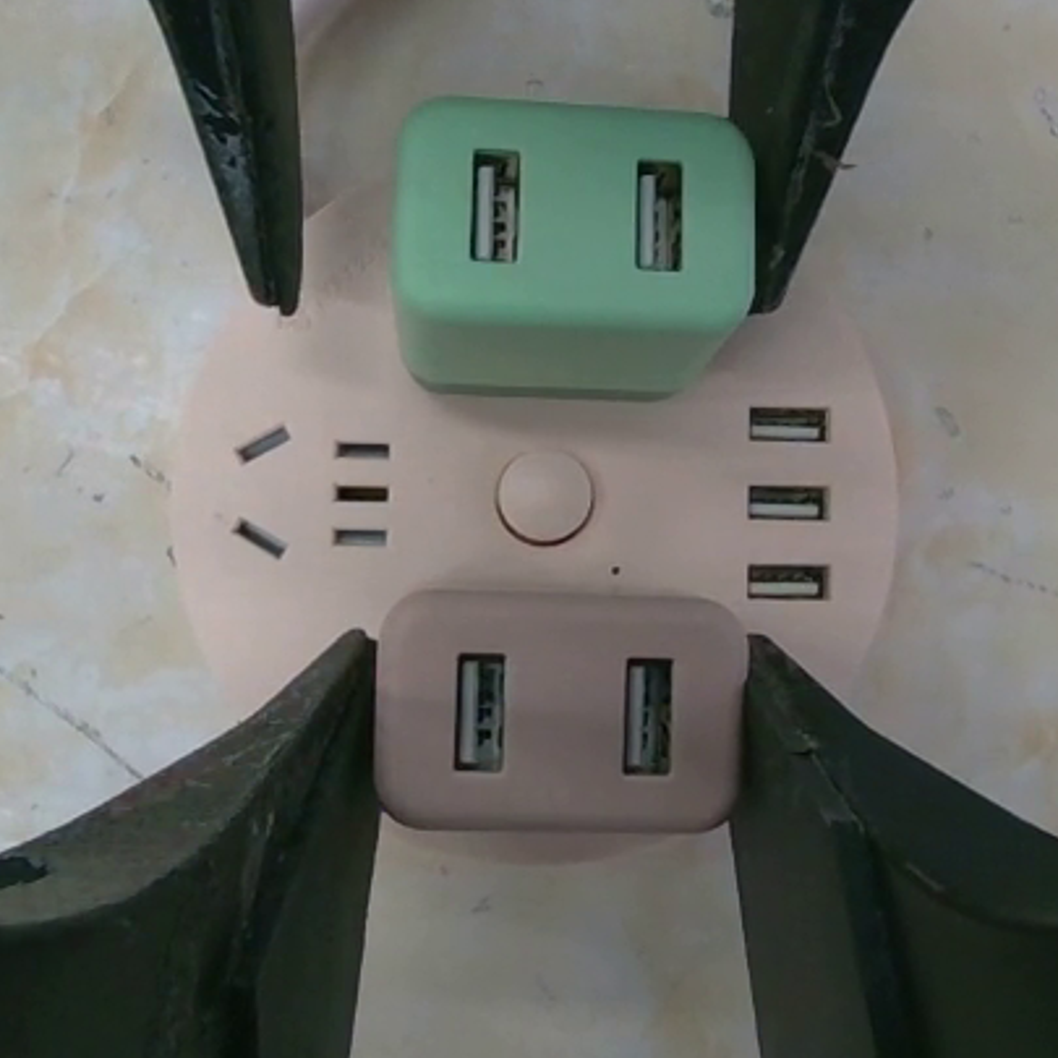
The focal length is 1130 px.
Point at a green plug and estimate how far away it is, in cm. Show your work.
Pixel: (576, 207)
Edges: (392, 242), (750, 260)
Size in pixels = √((750 - 392)² + (260 - 242)²) = 358 px
Real size ≈ 3.9 cm
Distance = focal length · real size / size in pixels = 1130 · 3.9 / 358 = 12.3 cm
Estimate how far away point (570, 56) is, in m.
0.20
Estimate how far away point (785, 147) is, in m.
0.13
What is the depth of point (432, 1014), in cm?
18.9
